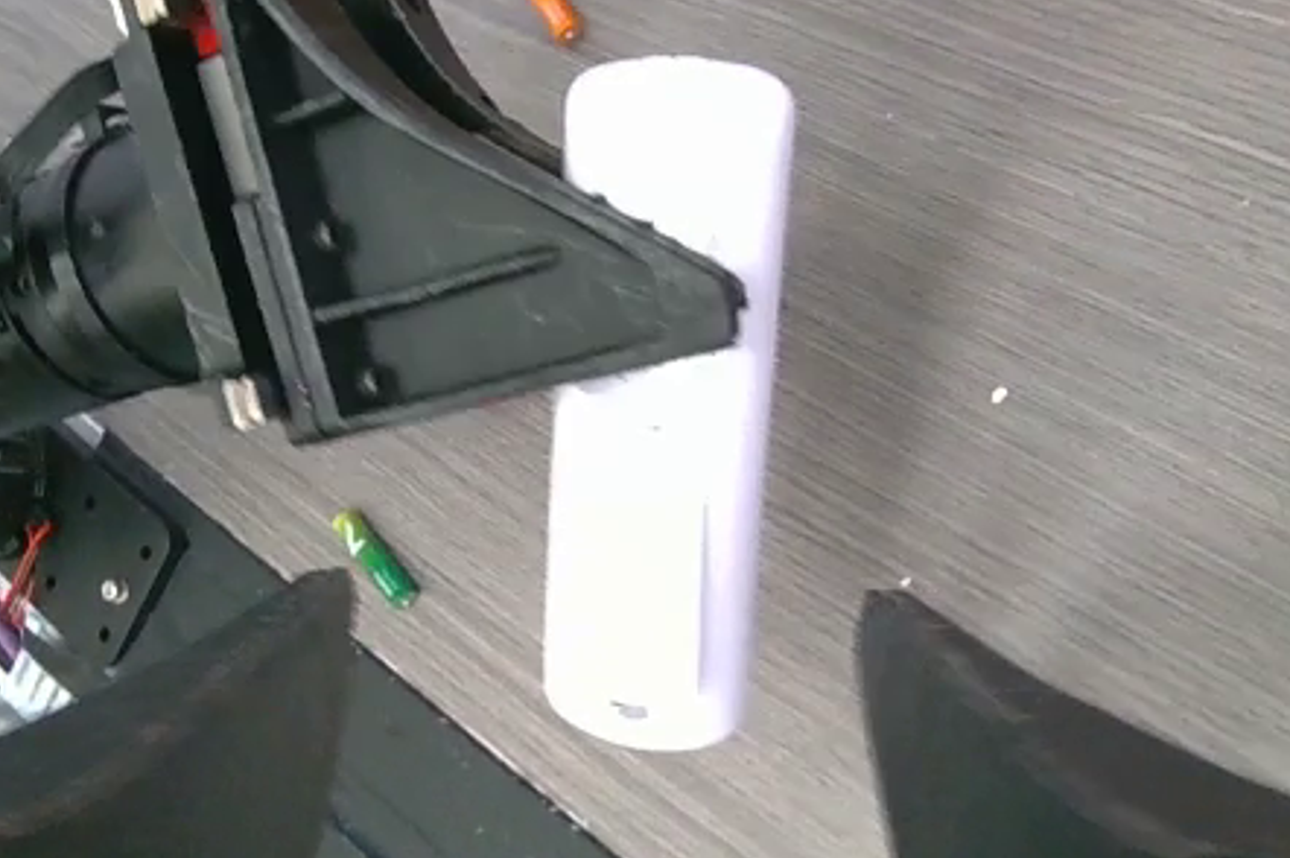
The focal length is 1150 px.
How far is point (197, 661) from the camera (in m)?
0.111
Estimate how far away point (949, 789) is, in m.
0.112
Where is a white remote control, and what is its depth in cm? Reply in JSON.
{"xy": [681, 138], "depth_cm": 21.0}
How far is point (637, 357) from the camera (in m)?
0.212
